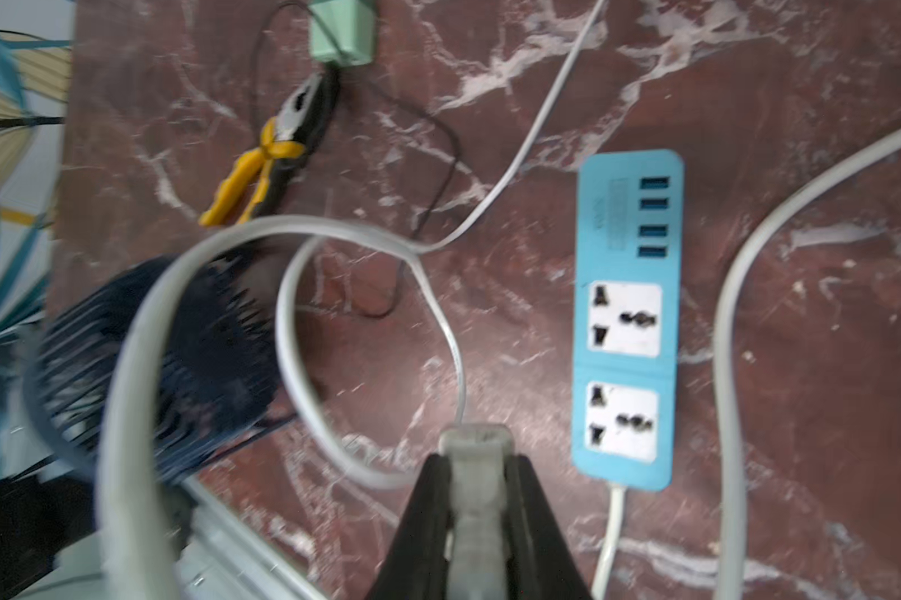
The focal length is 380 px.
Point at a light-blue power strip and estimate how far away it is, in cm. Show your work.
Pixel: (628, 249)
Edges: (621, 483), (632, 152)
Span in the image = sqrt((632 - 621)**2 + (483 - 152)**2) = 331 px
Physical span ~ 15.9 cm
Distance = focal length * physical span / span in the image = 380 * 15.9 / 331 = 18.3 cm
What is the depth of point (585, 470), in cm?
20.2
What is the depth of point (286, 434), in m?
0.33
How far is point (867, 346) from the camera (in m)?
0.18
